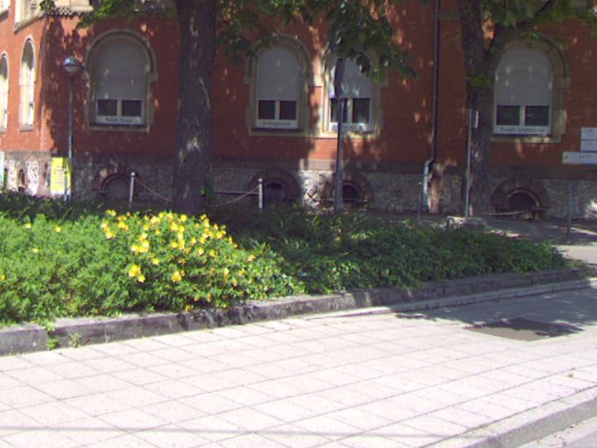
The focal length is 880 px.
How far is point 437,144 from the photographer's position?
25.2 metres

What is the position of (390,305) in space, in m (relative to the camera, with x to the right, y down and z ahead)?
(0.84, 0.75, 9.00)

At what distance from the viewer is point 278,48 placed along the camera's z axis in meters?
25.4

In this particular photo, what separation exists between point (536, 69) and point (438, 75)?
8.08 ft

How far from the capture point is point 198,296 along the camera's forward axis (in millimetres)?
7123

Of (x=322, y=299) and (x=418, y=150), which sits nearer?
(x=322, y=299)

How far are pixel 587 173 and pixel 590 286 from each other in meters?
12.8

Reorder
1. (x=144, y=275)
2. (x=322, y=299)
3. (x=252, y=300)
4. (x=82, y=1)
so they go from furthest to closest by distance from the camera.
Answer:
(x=82, y=1)
(x=322, y=299)
(x=252, y=300)
(x=144, y=275)

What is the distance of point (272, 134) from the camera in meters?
25.3

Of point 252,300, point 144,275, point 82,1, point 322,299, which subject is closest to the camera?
point 144,275

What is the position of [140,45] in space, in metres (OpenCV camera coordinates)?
(-4.45, -4.84, 24.54)

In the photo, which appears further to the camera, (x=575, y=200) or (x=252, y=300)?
(x=575, y=200)

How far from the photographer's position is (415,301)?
9449mm

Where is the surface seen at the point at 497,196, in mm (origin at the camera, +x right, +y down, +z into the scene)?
(5075, -754, 24974)

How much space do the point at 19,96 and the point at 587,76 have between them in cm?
1621

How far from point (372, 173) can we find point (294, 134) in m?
2.33

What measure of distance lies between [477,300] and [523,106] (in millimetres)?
15764

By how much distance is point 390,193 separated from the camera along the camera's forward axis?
25390 mm

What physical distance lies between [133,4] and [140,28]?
94.1 inches

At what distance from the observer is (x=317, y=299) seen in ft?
27.0

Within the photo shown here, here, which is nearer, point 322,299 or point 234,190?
point 322,299

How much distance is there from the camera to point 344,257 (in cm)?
941

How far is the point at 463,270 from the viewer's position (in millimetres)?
10718
